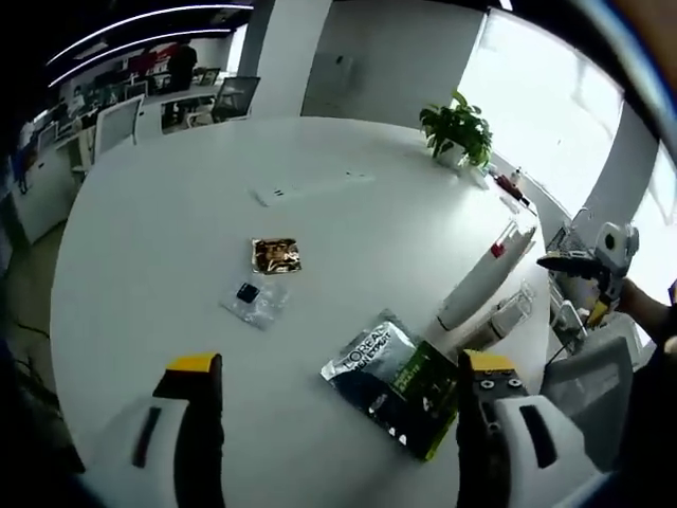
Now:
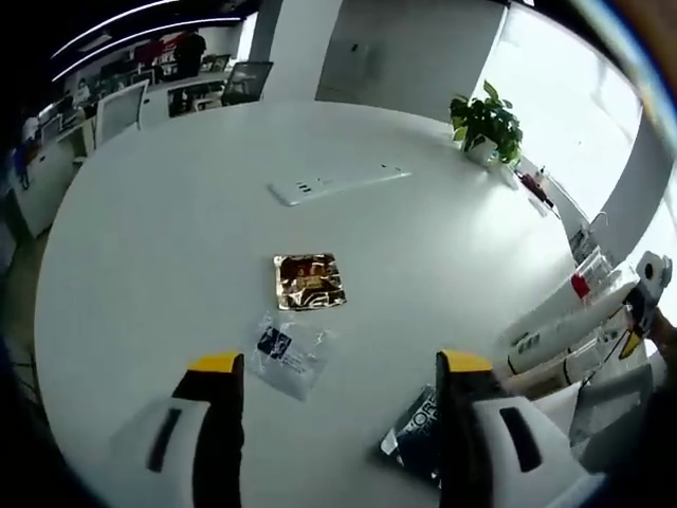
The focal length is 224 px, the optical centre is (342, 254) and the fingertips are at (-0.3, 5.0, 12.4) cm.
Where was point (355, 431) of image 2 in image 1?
[304, 360]
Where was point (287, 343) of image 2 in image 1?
[257, 293]
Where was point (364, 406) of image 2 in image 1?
[310, 340]
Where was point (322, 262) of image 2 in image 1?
[286, 243]
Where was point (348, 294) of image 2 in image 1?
[304, 265]
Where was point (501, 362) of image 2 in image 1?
[435, 320]
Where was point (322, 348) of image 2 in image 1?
[281, 298]
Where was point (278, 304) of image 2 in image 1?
[252, 269]
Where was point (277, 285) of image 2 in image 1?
[252, 257]
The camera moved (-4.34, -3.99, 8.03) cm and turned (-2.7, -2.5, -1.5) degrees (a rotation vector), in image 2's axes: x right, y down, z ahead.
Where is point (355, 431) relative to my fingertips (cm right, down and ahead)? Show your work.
Same point in image 1: (304, 360)
Lens distortion: too large to triangulate
Depth ≈ 13.0 cm
Right of the camera ≈ 1.0 cm
Down from the camera ≈ 13.4 cm
From the fingertips = (right, down, depth) - fingertips = (1.0, 13.4, 13.0) - (-0.3, 5.0, 12.4) = (1.3, 8.4, 0.6) cm
Would the fingertips close on that exact spot? no
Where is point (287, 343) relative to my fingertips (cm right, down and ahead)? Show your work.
Same point in image 1: (257, 293)
Lens distortion: small
Without the rotation = (257, 293) rotated by (2.7, 2.5, 1.5) degrees = (268, 280)
Shift in y = 280 - 343 = -63 px
Pixels from centre = 280 - 254 = 26 px
Depth = (focal length · move down - pixels from centre · move ahead) / shift = (224 · (-3.99) - 26 · 8.03) / (-63) = (-893.76 - 208.78) / (-63) = -1102.54 / (-63) = 17.5 cm
Right of the camera ≈ -4.7 cm
Down from the camera ≈ 7.5 cm
From the fingertips = (right, down, depth) - fingertips = (-4.7, 7.5, 17.5) - (-0.3, 5.0, 12.4) = (-4.4, 2.5, 5.1) cm
Would the fingertips close on that exact spot? no
